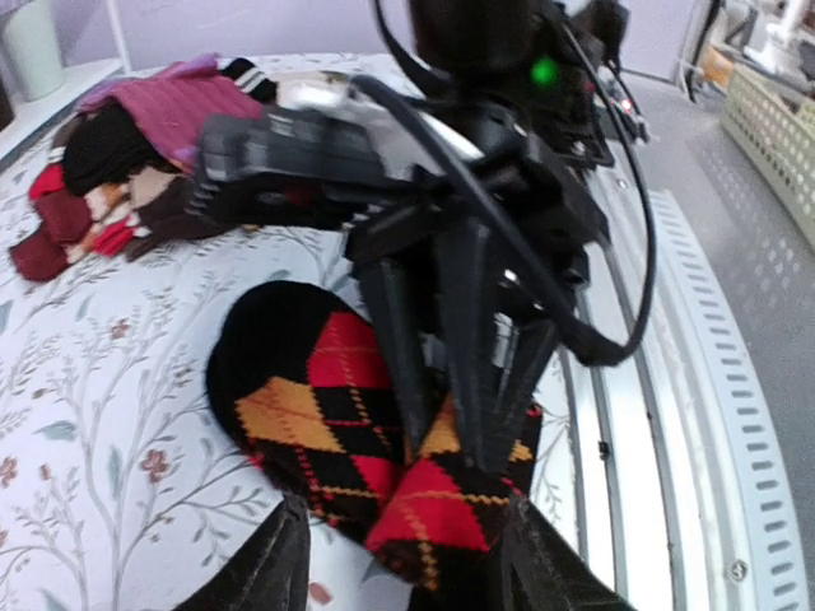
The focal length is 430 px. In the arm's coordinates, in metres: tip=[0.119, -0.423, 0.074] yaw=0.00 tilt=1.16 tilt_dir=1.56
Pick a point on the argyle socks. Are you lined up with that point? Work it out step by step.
Argyle socks: at (333, 410)
Where the gripper would land if lowered straight down: (402, 533)
Offset right in the picture ≈ -0.029 m
Offset up in the picture ≈ 0.058 m
Picture right, in the arm's axes = (cos(yaw), sin(yaw)) = (cos(0.00), sin(0.00)) = (1.000, 0.000)
Picture up, in the arm's axes = (-sin(yaw), cos(yaw)) = (0.000, 1.000)
Move = offset right * picture right + offset up * picture up = -0.029 * (1.000, 0.000) + 0.058 * (0.000, 1.000) = (-0.029, 0.058) m
New position = tip + move = (0.119, -0.423) + (-0.029, 0.058) = (0.090, -0.365) m
Length of the move = sqrt((-0.029)^2 + 0.058^2) = 0.065 m
Lined up (within 0.02 m)? 0.065 >= 0.02, so no
